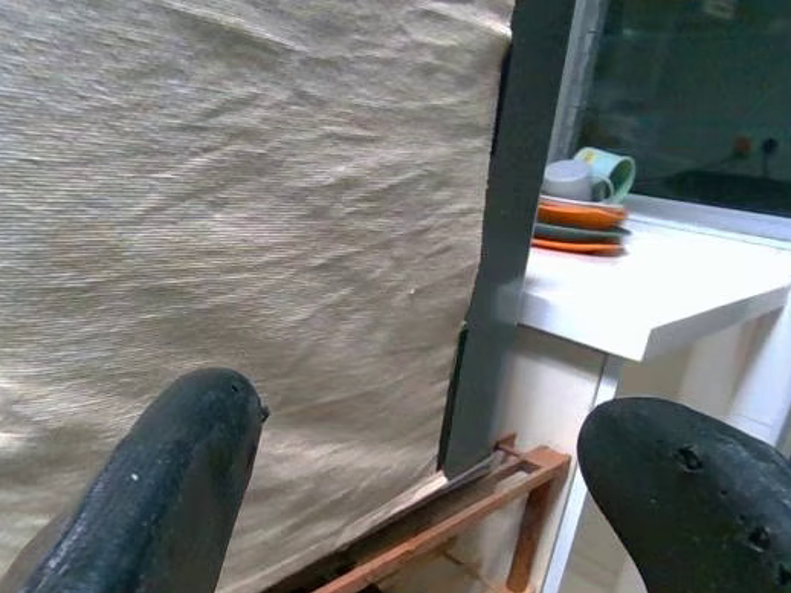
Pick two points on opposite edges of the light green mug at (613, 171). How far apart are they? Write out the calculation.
True size: about 8.4 cm
Endpoints: (596, 148), (628, 191)
Apparent size = sqrt((628 - 596)^2 + (191 - 148)^2) = 54 px
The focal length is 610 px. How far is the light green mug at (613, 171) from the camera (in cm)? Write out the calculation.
Distance = focal length * true size / apparent size = 610 * 8.4 / 54 = 94.9 cm
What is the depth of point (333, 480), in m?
0.39
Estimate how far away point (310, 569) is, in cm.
42.7
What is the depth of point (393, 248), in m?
0.37
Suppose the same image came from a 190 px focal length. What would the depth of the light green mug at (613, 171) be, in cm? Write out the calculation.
Distance = focal length * true size / apparent size = 190 * 8.4 / 54 = 29.6 cm
